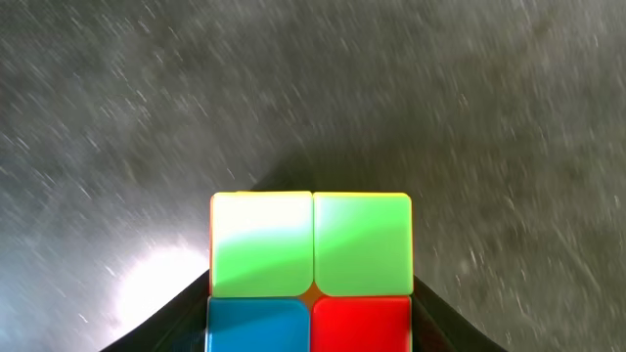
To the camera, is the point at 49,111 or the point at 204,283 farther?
the point at 49,111

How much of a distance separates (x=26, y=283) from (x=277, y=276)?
111mm

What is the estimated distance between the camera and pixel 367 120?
136mm

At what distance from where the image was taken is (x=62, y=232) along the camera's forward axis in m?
0.125

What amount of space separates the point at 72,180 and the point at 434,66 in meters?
0.157

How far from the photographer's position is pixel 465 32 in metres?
0.141

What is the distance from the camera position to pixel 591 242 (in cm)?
14.0

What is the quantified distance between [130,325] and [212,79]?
0.339 feet

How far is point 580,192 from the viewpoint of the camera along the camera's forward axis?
141 mm

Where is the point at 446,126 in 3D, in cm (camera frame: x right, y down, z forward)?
(5.9, -2.3, 13.8)

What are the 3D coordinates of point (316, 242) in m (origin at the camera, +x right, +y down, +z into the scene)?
(0.001, 0.016, 0.082)

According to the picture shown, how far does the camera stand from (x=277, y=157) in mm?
132

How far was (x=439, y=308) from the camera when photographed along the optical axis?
8.0 centimetres

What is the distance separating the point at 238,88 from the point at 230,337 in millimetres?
95

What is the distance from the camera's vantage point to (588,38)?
5.71 inches

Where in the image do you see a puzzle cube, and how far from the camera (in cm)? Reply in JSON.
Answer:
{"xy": [307, 245], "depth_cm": 8.2}

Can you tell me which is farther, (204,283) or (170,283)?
(170,283)
